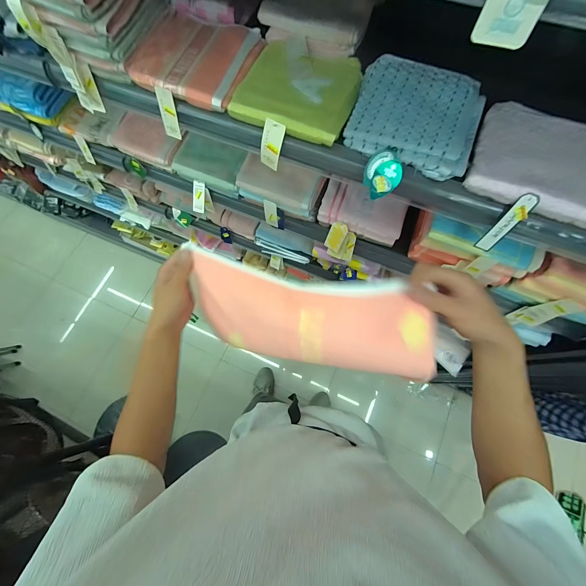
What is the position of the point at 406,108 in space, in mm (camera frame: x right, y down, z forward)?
(175, -285, 416)

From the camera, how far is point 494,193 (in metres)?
0.371

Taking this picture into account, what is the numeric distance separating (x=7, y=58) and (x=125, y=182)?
0.435 meters

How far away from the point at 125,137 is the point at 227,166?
0.327 metres

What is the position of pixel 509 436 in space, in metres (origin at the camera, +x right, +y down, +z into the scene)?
(0.273, 0.180, 0.339)

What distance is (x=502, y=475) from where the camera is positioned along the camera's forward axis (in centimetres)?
34.7

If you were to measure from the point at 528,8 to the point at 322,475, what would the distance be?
0.490 m

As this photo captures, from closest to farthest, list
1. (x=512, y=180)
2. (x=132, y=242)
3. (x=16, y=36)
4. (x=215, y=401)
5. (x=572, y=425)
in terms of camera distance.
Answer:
(x=512, y=180) → (x=16, y=36) → (x=572, y=425) → (x=215, y=401) → (x=132, y=242)

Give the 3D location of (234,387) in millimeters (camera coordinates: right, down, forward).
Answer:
(-350, 564, 1606)

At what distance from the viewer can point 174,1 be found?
507mm

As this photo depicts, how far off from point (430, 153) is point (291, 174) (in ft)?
1.034

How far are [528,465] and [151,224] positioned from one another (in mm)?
1446

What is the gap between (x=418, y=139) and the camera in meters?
0.396

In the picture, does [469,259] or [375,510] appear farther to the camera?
[469,259]

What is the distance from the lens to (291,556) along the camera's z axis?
0.747 feet

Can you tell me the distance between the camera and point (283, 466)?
1.183 ft

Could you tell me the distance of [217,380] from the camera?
5.165ft

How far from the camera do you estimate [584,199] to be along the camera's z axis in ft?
1.172

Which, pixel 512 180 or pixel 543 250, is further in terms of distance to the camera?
pixel 543 250

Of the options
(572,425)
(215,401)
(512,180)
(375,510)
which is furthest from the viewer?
(215,401)

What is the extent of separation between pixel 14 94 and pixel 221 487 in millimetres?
1101

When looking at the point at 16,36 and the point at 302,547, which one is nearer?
the point at 302,547

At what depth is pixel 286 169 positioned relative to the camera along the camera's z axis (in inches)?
24.58
